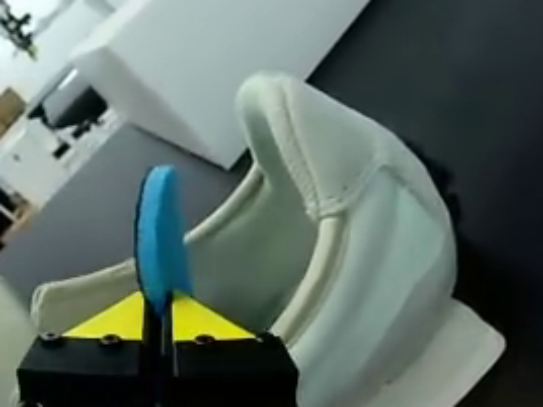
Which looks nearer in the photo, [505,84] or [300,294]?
[300,294]

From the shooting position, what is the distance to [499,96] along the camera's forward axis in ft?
0.703

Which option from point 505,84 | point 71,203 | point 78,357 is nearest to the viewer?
point 78,357

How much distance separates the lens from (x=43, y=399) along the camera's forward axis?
0.226ft

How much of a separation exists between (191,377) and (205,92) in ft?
0.884

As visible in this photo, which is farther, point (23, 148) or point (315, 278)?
point (23, 148)

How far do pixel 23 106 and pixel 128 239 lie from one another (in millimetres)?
3983

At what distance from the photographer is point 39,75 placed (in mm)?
3581

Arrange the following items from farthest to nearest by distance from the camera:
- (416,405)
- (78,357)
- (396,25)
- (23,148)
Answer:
(23,148) → (396,25) → (416,405) → (78,357)

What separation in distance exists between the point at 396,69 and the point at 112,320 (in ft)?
0.876

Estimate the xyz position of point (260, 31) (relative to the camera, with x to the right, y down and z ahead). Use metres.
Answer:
(-0.005, -0.137, 0.327)

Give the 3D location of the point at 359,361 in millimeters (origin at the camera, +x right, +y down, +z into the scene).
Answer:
(25, 42, 109)

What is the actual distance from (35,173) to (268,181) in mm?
3730

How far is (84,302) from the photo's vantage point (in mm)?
129

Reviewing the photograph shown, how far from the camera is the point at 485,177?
192 mm

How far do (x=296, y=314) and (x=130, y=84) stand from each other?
27.9 centimetres

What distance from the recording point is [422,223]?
0.114 metres

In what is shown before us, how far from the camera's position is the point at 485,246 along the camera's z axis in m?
0.171

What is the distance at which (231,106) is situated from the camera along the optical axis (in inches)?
13.09

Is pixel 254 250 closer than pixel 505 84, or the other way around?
pixel 254 250

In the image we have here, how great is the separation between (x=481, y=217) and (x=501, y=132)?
0.168 feet

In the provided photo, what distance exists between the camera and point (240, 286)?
0.160m

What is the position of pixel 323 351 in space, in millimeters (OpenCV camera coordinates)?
(14, 36, 101)
